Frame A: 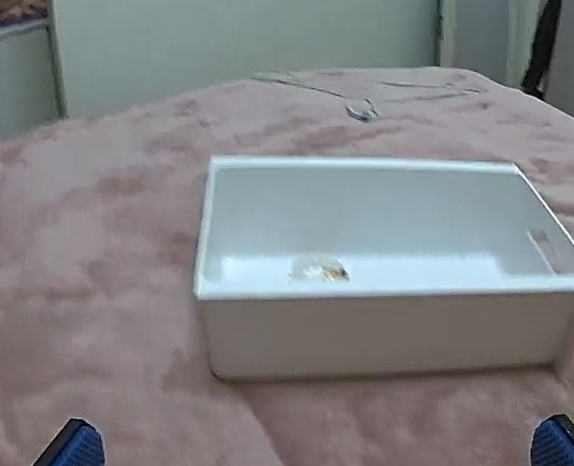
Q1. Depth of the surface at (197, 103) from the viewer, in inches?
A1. About 33.1 inches.

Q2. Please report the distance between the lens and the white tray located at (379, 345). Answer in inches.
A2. About 14.8 inches.

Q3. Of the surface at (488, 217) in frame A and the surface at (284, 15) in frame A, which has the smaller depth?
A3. The surface at (488, 217) in frame A.

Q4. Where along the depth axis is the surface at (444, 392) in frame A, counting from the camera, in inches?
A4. About 15.1 inches.

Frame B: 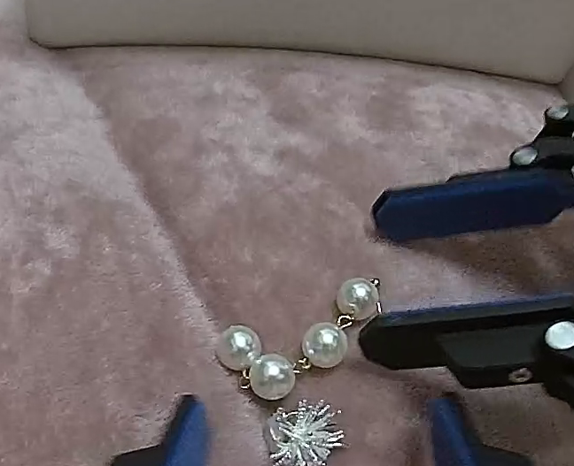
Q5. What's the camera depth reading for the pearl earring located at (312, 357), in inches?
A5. About 5.4 inches.

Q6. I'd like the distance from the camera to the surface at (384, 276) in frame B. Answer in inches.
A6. About 6.3 inches.

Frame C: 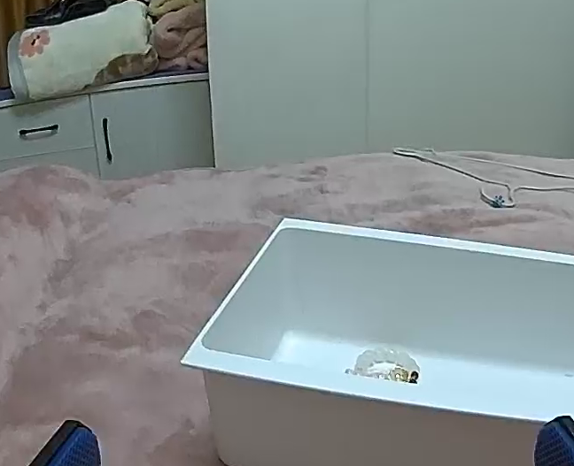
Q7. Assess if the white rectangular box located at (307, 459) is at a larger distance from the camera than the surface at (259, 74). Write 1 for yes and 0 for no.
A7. 0

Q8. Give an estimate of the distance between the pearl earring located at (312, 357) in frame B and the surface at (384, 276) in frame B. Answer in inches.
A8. About 1.5 inches.

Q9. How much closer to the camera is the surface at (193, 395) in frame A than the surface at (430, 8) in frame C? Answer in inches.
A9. 36.4 inches.

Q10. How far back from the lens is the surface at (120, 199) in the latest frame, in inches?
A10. About 28.1 inches.

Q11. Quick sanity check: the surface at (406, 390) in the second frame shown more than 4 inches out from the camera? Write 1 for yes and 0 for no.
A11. 1

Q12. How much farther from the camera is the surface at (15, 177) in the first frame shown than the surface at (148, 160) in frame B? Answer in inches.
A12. 18.1 inches.

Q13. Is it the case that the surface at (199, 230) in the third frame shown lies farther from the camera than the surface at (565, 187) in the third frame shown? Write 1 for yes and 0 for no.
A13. 0

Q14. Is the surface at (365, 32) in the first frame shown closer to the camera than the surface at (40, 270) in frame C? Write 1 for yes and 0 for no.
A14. 0

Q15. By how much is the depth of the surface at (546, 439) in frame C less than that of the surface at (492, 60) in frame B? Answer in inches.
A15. 6.2 inches.

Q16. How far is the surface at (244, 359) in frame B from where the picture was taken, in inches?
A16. About 5.3 inches.

